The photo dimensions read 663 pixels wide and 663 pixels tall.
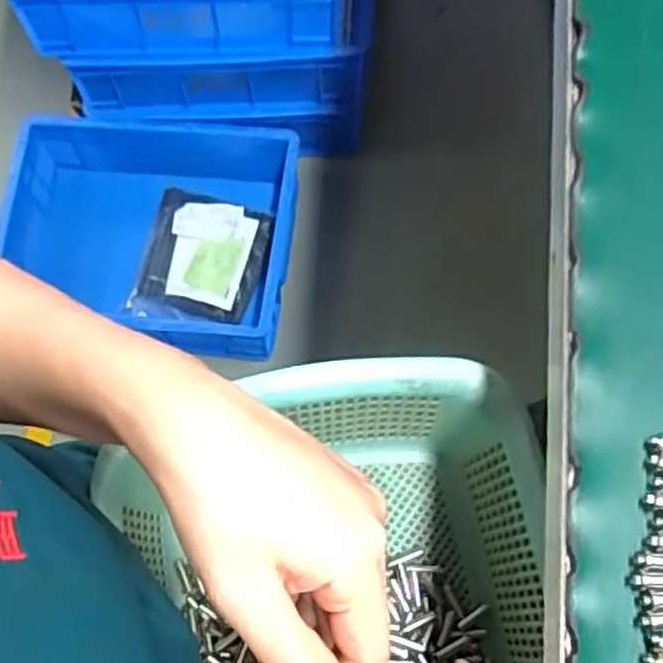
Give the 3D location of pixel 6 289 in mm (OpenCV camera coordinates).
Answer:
(-128, -15, 287)

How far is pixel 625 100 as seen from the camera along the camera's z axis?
0.34 m

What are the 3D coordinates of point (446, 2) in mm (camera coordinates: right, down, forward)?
(167, -488, 1323)

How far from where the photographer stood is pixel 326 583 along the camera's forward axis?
8.82 inches

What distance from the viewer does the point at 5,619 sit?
0.19 meters

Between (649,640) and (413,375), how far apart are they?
0.17 meters

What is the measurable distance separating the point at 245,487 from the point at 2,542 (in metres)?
0.07

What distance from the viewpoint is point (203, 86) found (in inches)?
42.28

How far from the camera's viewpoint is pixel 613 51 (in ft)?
1.14

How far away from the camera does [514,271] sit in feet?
4.11

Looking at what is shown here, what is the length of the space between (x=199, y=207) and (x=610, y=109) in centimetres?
87.5

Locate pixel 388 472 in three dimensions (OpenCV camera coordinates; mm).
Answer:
(32, 85, 429)

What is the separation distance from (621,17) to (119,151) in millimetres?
923

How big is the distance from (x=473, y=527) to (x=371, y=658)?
19.1cm

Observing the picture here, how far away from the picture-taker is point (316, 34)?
39.51 inches

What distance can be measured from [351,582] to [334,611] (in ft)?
0.05

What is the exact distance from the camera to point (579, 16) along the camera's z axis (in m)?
0.35

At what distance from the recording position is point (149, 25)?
3.221 ft
